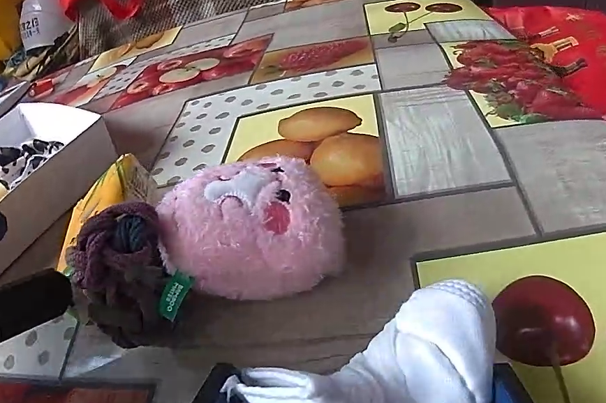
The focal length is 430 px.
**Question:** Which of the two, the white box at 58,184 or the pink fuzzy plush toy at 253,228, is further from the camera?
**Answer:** The white box

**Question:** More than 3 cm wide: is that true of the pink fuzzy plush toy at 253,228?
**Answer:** Yep

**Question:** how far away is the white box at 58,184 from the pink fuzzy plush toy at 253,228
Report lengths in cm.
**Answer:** 18.6 cm

